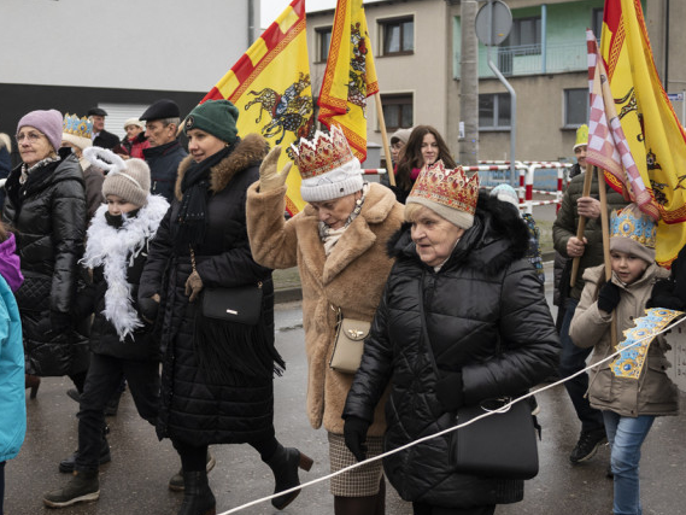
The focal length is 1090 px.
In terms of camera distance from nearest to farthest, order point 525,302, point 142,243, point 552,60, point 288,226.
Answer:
point 525,302 → point 288,226 → point 142,243 → point 552,60

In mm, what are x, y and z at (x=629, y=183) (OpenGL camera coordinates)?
(1343, 343, -5198)

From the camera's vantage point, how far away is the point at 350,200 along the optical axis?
460 cm

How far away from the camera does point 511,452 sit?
376cm

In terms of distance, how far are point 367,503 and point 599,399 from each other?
133 centimetres

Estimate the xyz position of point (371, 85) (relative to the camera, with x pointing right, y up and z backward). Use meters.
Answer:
(0.16, 0.96, -6.10)

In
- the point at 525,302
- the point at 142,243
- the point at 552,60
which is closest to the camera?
the point at 525,302

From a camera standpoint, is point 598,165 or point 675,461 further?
point 675,461

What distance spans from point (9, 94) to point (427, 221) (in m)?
18.6

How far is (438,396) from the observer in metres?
3.83

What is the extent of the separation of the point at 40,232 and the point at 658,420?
434 cm

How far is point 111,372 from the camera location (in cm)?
584

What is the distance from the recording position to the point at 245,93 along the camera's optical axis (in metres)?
6.29

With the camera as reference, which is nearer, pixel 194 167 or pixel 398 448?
pixel 398 448

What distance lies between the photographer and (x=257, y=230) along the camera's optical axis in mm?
4981

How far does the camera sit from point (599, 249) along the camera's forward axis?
6897 millimetres

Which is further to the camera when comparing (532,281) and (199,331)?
(199,331)

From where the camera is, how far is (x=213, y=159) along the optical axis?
5301mm

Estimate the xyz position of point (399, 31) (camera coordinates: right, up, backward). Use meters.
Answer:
(2.24, 9.00, -43.95)

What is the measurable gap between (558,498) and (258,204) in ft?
7.78

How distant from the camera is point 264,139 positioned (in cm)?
564

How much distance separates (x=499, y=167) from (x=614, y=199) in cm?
1428

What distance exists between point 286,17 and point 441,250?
9.32 feet
